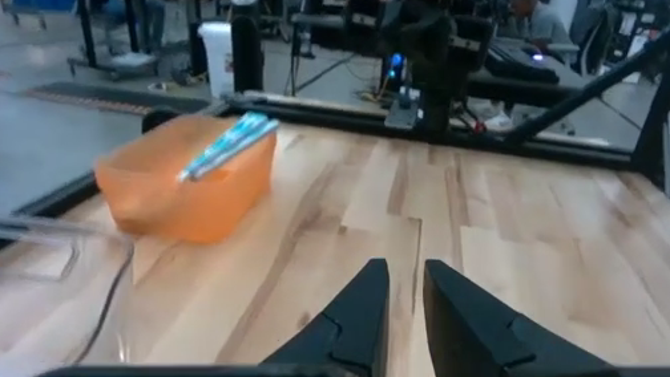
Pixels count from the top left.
[request] I want the one farther from the camera, pixel [83, 105] or pixel [379, 296].
[reply] pixel [83, 105]
[request] Is pixel [588, 238] or is pixel [519, 194] the farther one from the camera?
[reply] pixel [519, 194]
[request] In this picture, how far from the camera is pixel [3, 137]? Report lengths in millimeters.
[reply] around 2888 mm
[request] What distance separates pixel [93, 360] from the camera? Report lengths in millimeters.
[reply] around 291 mm
[request] the depth at pixel [45, 53]? Report lengths in millimeters.
[reply] around 4645 mm
[request] Measure the straight-line distance from pixel [83, 105] to pixel [45, 53]. Report lengths in millimeters.
[reply] around 1645 mm
